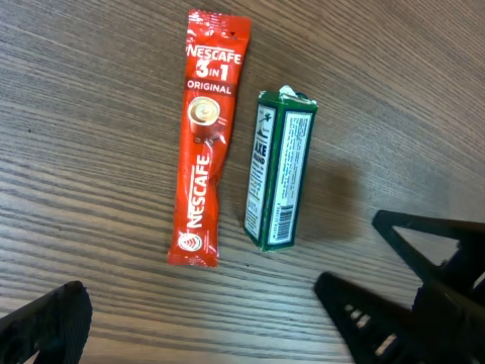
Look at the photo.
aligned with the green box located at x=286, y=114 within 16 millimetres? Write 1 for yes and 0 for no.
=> 0
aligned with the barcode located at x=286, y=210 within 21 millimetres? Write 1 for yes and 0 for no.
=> 0
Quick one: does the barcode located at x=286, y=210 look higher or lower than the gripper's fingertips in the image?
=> higher
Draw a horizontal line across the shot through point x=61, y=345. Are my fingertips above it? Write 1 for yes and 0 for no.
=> 1
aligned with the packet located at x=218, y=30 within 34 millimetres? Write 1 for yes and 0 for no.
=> 0
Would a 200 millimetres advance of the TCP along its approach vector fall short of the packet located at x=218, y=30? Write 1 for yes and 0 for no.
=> 0
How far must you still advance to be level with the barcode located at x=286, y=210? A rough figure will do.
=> 11 centimetres
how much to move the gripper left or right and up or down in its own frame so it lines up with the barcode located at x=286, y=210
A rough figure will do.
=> right by 2 centimetres and down by 3 centimetres
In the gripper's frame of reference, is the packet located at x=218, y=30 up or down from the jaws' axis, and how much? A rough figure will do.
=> up by 7 centimetres
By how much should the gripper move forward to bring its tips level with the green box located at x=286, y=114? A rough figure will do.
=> 11 centimetres
